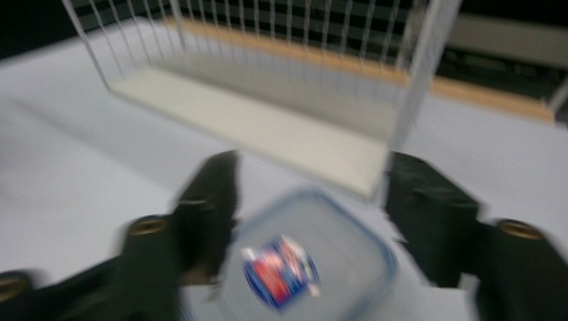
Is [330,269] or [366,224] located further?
[366,224]

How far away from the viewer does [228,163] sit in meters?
0.090

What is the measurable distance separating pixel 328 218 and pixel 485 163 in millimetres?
184

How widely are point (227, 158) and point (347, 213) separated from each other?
0.192 metres

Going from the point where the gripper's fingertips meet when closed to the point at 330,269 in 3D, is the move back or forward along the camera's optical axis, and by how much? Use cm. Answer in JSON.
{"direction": "forward", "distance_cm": 11.2}

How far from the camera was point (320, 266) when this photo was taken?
226mm

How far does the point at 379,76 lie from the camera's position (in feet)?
1.365

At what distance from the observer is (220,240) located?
0.076 meters

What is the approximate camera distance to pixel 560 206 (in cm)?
26.4

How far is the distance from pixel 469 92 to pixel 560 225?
0.787ft

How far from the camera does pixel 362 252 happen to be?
23.5 cm

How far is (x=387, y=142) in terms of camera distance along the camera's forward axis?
0.312 meters

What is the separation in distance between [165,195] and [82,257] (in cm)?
8.0

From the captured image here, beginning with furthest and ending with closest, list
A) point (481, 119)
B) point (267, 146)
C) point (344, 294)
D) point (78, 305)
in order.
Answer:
point (481, 119) → point (267, 146) → point (344, 294) → point (78, 305)

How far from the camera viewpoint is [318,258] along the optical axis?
23.1 cm

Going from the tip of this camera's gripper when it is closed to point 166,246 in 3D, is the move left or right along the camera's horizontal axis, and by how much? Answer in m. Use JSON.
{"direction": "left", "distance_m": 0.033}

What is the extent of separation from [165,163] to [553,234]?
1.195 feet

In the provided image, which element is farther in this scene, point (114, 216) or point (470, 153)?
point (470, 153)

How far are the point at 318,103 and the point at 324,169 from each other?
0.117m

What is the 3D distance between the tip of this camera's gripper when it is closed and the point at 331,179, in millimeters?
170

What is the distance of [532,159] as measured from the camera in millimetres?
308

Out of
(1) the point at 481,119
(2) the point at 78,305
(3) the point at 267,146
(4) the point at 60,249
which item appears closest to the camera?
(2) the point at 78,305

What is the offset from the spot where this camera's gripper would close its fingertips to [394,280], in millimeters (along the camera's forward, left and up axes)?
(105, -74, -84)

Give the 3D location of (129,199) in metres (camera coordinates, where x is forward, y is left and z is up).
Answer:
(0.275, 0.146, -0.038)

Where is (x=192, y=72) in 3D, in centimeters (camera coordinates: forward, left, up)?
(43.6, 13.7, 13.1)

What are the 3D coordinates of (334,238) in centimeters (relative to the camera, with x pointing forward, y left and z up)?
(24.4, -4.2, -6.6)
